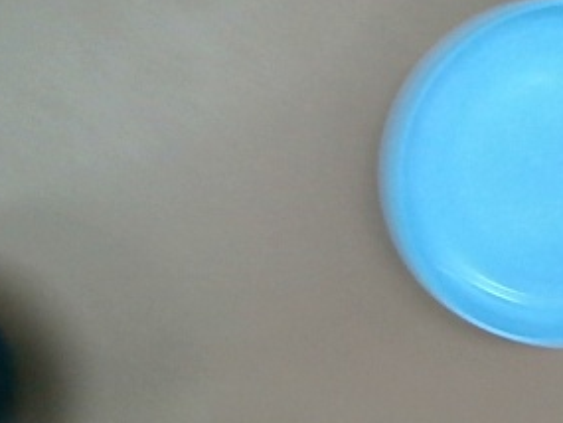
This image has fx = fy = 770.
How do the surface at [459, 12] and the surface at [99, 422] compare, which is closer to the camera?
=> surface at [459, 12]
Range to the surface at [119, 64] (centimeters)? Just the number.
=> 48.8
How far does the surface at [186, 56] sit from the surface at [317, 372] (centimeters)? Just the number.
=> 21.3
Measure the surface at [119, 64] to the surface at [137, 170], straight line. Give it in centimeters. Just the number.
=> 6.5
